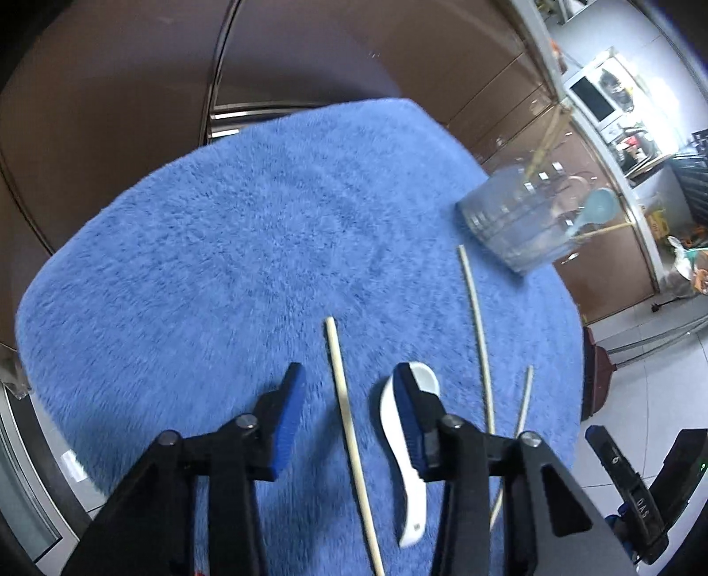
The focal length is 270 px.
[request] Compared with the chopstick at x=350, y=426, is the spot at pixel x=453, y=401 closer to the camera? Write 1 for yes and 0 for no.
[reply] 0
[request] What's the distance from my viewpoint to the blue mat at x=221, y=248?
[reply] 148 millimetres
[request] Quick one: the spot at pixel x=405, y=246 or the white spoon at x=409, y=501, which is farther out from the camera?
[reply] The spot at pixel x=405, y=246
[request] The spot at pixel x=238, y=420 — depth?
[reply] 77 millimetres
